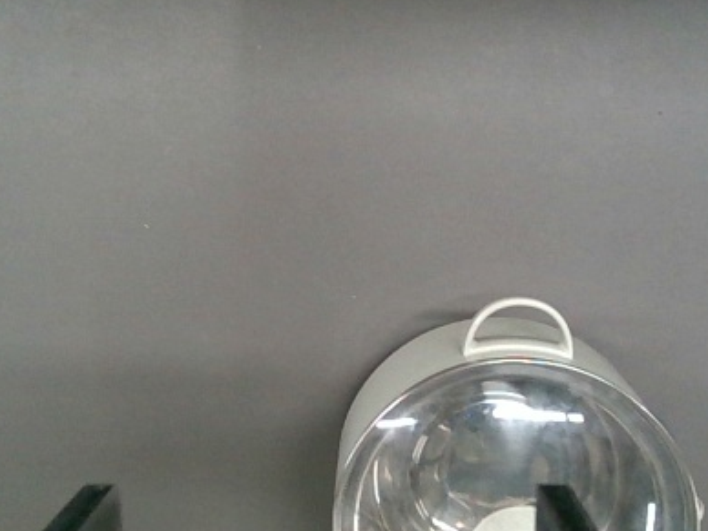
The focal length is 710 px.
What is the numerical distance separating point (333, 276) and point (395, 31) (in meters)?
0.201

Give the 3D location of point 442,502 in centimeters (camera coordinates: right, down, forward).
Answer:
(7.2, 19.3, 57.5)

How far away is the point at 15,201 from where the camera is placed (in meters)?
0.585

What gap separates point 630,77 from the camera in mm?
552

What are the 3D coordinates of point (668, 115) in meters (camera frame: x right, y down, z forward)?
(0.249, -0.119, 0.554)

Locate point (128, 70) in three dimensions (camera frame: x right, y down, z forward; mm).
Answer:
(-182, -157, 568)

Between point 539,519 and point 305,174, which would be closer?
point 539,519

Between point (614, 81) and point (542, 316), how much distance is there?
0.638 ft

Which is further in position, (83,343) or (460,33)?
(83,343)

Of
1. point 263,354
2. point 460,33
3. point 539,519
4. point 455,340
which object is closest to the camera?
point 539,519

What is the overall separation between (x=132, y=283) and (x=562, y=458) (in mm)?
377

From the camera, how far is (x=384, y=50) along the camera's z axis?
0.557m

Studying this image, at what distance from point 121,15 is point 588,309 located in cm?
44.6

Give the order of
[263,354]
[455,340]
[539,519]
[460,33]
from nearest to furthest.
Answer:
[539,519] < [455,340] < [460,33] < [263,354]

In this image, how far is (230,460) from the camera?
0.605 meters

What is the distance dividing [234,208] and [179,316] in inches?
4.01

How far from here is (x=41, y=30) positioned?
567 millimetres

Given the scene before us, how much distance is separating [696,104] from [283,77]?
328 millimetres

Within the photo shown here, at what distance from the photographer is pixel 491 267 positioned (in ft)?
1.887

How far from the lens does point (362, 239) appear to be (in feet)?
1.892

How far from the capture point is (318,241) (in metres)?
0.578

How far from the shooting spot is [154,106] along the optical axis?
570mm

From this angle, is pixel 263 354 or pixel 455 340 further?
pixel 263 354
